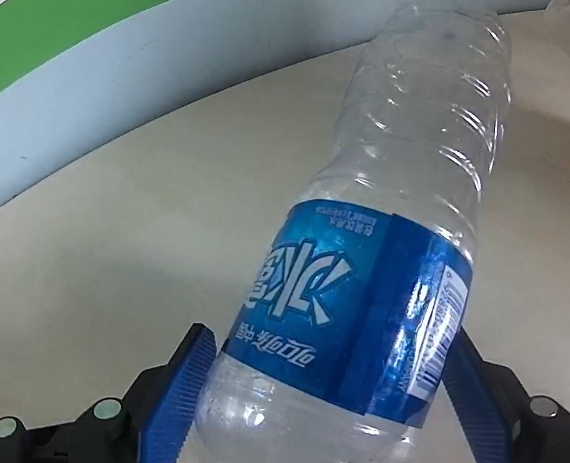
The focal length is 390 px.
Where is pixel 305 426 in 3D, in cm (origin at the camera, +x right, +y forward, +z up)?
(0.4, 8.6, -4.8)

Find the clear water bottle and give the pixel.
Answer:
[375, 262]

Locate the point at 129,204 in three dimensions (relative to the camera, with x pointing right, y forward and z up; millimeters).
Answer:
(-109, 251, 19)

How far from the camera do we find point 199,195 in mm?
244

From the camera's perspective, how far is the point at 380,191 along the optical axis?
0.365 ft

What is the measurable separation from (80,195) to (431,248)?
261mm

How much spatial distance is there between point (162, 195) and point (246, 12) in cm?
16.0

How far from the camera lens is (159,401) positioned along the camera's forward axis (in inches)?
3.25

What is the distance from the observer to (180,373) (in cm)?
9.4

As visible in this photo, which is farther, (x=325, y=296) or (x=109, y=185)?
(x=109, y=185)

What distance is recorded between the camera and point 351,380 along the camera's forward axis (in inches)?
3.44

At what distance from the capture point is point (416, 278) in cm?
9.5

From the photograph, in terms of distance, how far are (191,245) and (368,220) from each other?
147 mm

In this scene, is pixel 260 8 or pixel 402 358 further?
pixel 260 8

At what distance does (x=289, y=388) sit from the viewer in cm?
9.0

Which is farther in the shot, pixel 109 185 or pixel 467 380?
pixel 109 185

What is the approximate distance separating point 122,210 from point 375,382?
21.7 centimetres

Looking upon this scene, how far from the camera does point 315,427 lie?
85mm
